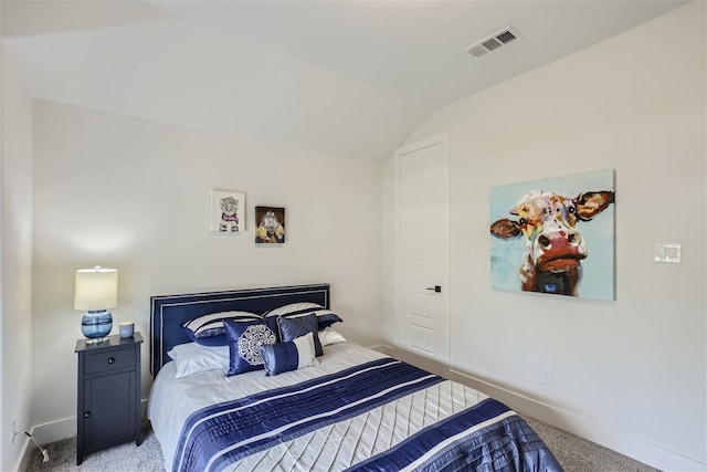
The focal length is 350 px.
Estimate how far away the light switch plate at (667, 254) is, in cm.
212.9
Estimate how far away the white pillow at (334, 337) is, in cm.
303.1
